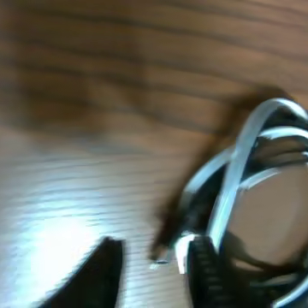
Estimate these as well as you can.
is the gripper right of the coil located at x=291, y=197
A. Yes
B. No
B

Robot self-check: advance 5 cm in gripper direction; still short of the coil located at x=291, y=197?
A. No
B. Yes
B

